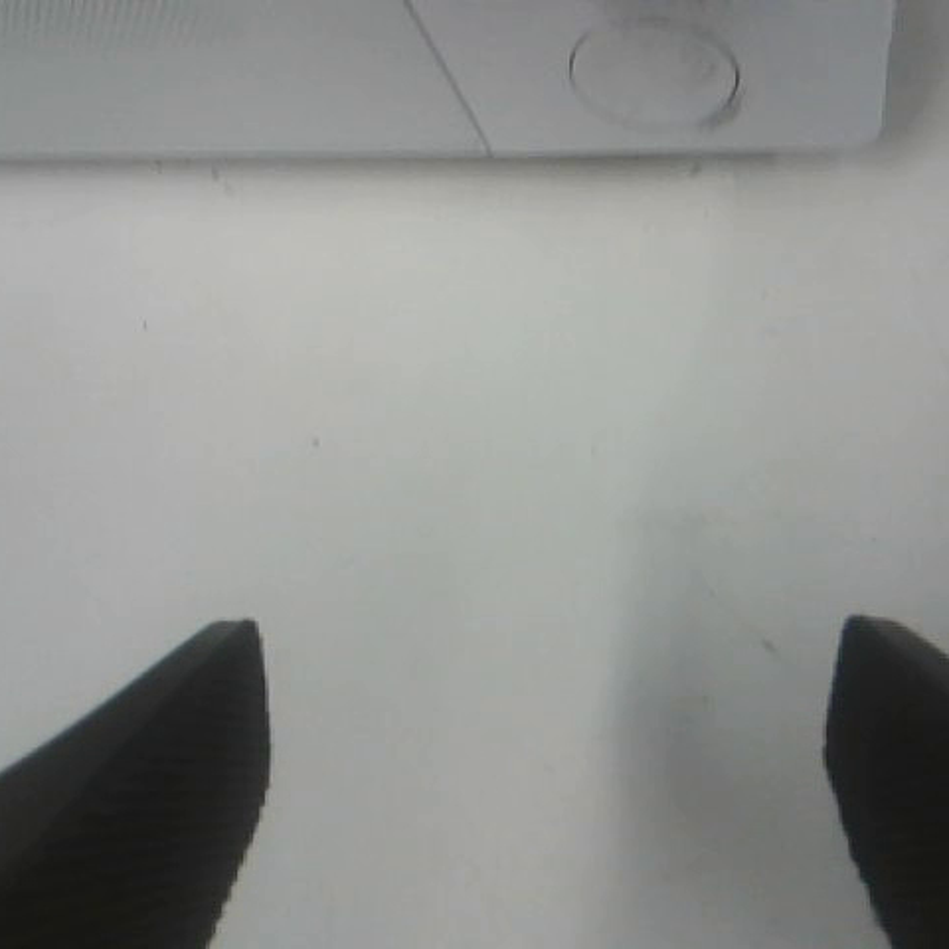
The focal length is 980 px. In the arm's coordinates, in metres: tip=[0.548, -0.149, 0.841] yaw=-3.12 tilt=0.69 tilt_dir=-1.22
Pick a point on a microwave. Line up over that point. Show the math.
Microwave: pixel (14, 78)
Spot straight below the gripper: (652, 705)
Error right in the image ≈ -0.149 m
Error up in the image ≈ 0.151 m
Image right, in the arm's axes = (cos(yaw), sin(yaw)) = (cos(-3.12), sin(-3.12)) = (-1.000, -0.022)
Image up, in the arm's axes = (-sin(yaw), cos(yaw)) = (0.022, -1.000)
Move = error right × image right + error up × image up = -0.149 × (-1.000, -0.022) + 0.151 × (0.022, -1.000) = (0.152, -0.148) m
New position = tip + move = (0.548, -0.149) + (0.152, -0.148) = (0.700, -0.297) m
Length of the move = √(0.152² + (-0.148)²) = 0.212 m
Lined up before moving (within 0.02 m)? 0.212 ≥ 0.02, so no
